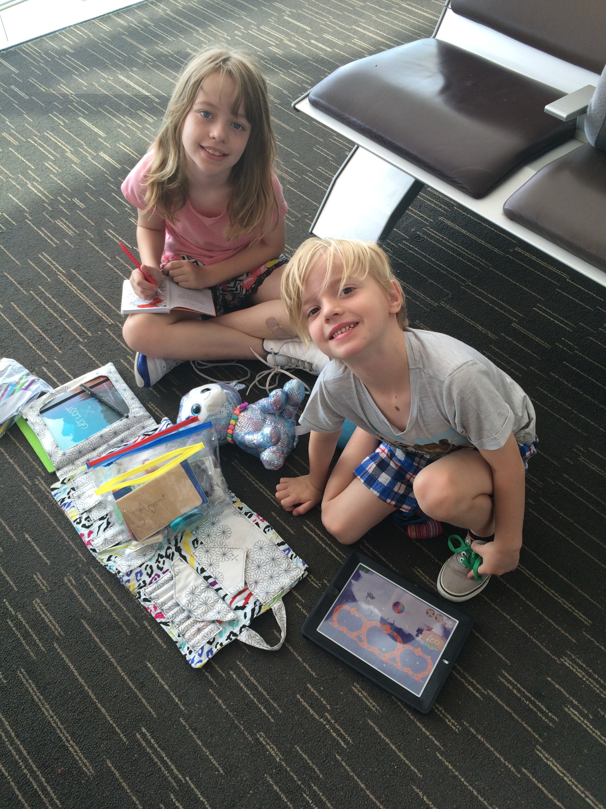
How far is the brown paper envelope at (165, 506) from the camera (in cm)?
123.4
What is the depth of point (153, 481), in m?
1.26
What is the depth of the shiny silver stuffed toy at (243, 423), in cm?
137.9
